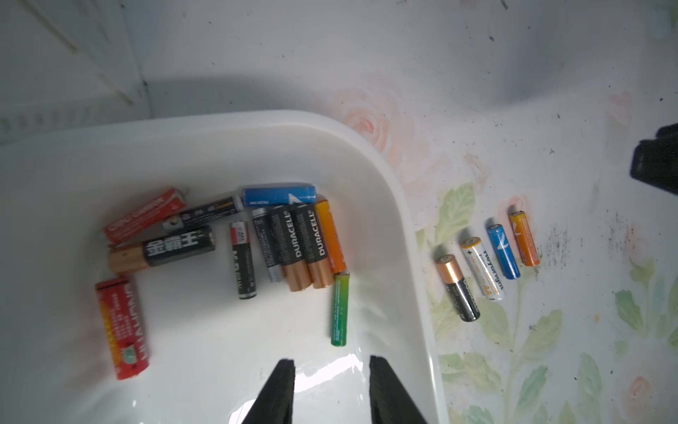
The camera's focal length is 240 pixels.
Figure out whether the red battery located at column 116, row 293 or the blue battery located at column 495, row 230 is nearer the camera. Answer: red battery
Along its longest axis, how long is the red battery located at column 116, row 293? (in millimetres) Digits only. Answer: 47
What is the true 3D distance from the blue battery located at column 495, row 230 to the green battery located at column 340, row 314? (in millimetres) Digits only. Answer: 134
